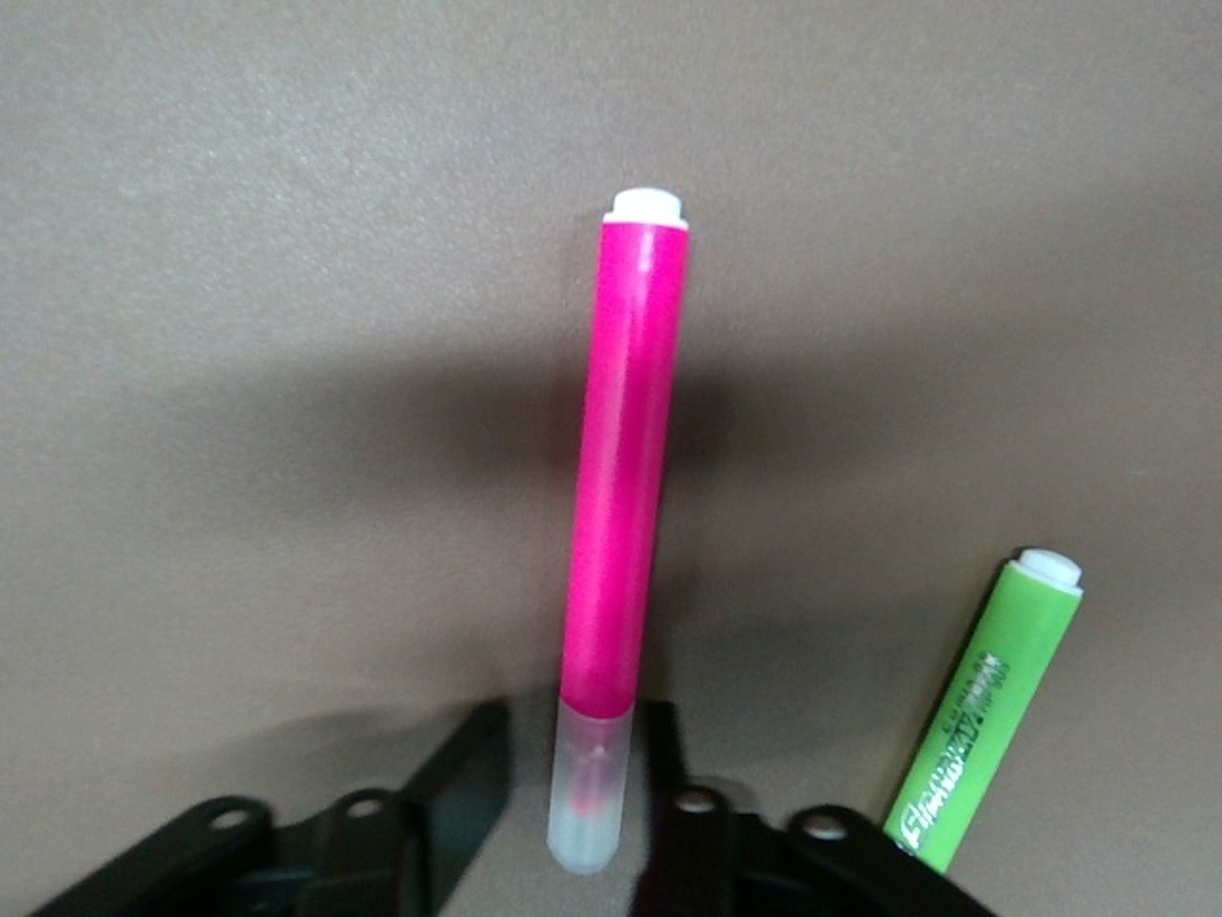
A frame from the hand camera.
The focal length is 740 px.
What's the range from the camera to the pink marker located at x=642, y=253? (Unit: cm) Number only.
12.3
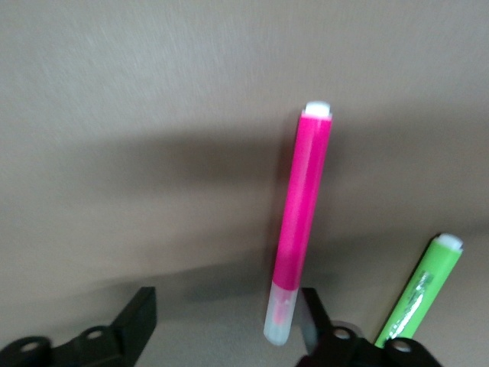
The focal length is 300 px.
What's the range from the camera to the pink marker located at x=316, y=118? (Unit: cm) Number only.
13.7
